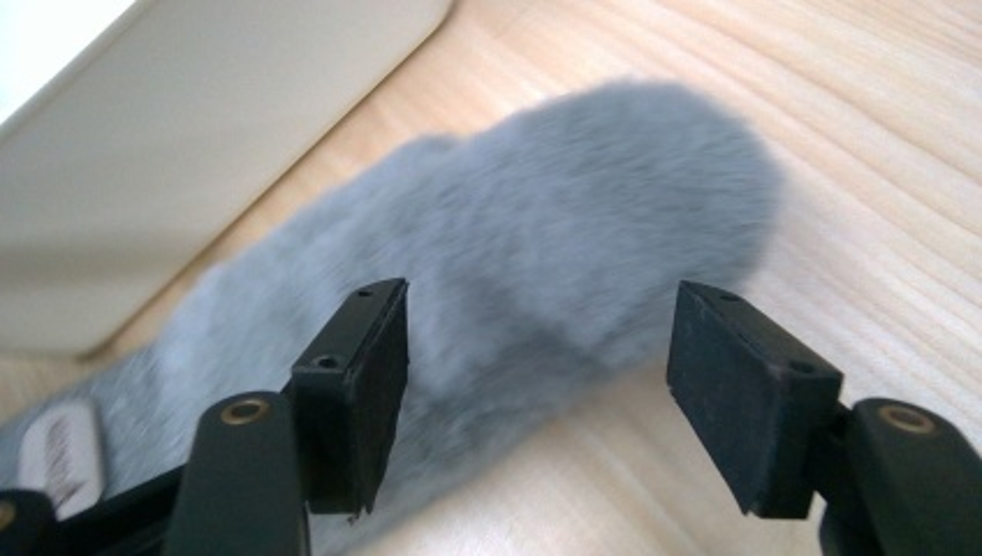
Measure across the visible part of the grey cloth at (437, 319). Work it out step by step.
Physical size ≈ 9.4 cm
Edges: (352, 184), (513, 441)
Size in pixels = √((513 - 352)² + (441 - 184)²) = 303 px
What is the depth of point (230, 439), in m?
0.060
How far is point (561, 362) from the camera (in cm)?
13.6
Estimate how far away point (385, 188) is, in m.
0.154
